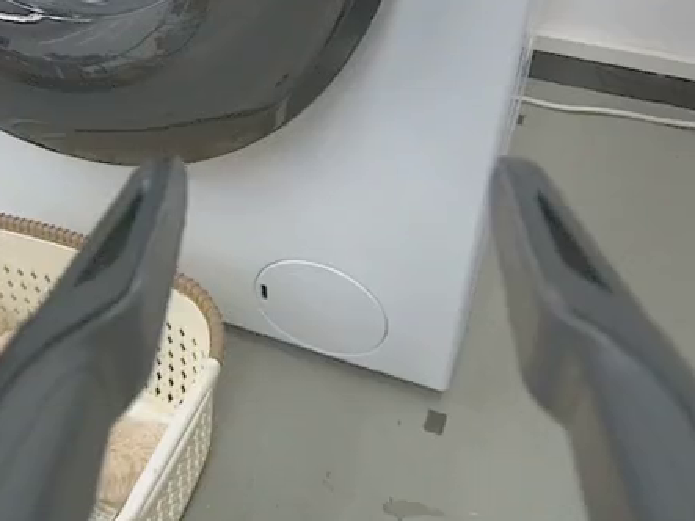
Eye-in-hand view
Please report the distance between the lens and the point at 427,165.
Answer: 496 millimeters.
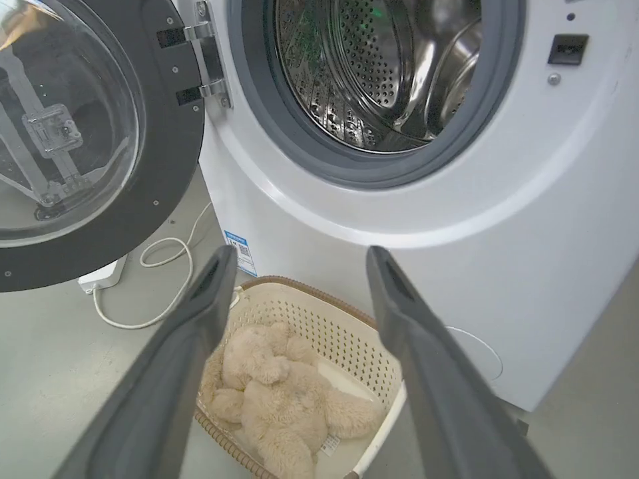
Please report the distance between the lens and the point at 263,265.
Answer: 671 millimeters.
